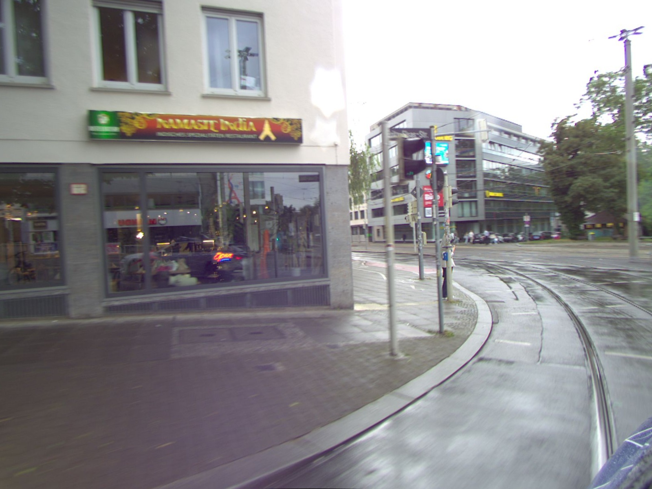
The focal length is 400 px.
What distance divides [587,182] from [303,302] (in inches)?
1692

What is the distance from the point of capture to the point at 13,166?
6.85 metres

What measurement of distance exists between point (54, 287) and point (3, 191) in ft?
17.9

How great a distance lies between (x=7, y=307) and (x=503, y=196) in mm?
70029

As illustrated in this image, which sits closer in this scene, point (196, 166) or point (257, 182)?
point (196, 166)

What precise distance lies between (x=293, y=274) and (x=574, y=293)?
799 cm

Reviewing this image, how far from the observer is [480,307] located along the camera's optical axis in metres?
9.24

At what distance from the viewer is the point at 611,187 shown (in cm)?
4256

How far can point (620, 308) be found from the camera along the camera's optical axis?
889cm

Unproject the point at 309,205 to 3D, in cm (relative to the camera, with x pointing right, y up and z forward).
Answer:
(-42, 91, 983)

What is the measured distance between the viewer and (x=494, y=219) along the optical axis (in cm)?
6997

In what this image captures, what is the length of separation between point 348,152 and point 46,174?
6051 mm

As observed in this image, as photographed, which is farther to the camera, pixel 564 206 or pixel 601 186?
pixel 564 206

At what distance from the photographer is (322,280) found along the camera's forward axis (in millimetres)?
8845

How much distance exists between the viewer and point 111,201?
1270 cm

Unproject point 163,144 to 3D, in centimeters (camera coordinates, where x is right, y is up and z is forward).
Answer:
(-315, 186, 770)

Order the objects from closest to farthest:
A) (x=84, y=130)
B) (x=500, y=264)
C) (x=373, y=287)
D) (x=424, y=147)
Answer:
(x=424, y=147) → (x=84, y=130) → (x=373, y=287) → (x=500, y=264)

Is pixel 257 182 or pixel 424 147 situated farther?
pixel 257 182

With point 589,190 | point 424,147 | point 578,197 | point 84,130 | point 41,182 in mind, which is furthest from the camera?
point 578,197

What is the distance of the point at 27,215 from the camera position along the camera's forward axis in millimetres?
10275

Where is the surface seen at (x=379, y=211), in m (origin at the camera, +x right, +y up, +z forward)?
(9.76, 5.78, 74.35)

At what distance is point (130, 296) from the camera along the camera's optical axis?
7520 millimetres

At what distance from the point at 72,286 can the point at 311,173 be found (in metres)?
5.30
